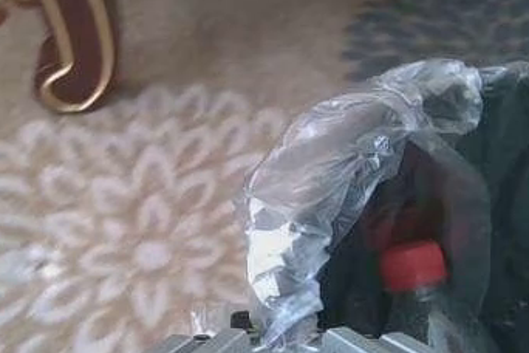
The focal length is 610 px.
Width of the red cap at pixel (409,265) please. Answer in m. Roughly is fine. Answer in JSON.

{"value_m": 0.02}

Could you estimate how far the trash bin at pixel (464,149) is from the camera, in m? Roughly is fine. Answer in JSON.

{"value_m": 0.21}

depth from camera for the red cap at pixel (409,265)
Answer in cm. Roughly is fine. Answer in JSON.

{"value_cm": 21}

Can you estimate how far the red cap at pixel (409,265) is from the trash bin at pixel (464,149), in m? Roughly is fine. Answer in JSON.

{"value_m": 0.05}

